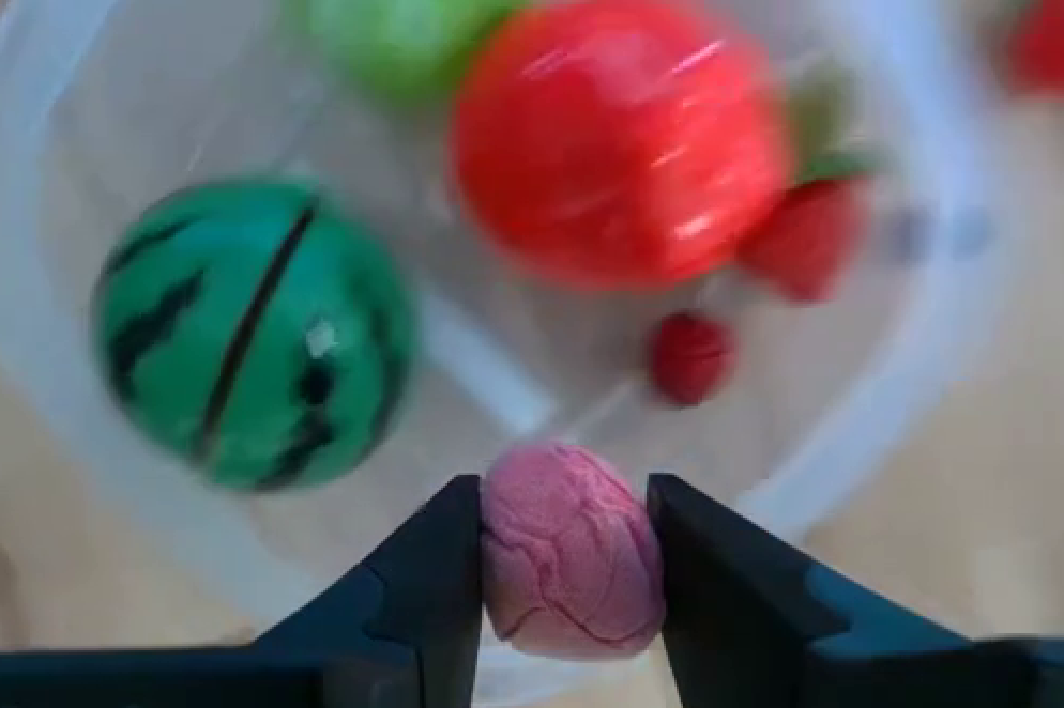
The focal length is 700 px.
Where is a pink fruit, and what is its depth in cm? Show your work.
Location: (564, 550)
Endpoints: (572, 445), (572, 657)
Span in pixels = 657 - 445 = 212 px
True span ≈ 2.8 cm
Depth = focal length · true span / span in pixels = 700 · 2.8 / 212 = 9.2 cm
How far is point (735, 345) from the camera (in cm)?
17.3
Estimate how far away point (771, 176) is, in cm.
12.7
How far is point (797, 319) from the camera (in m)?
0.172
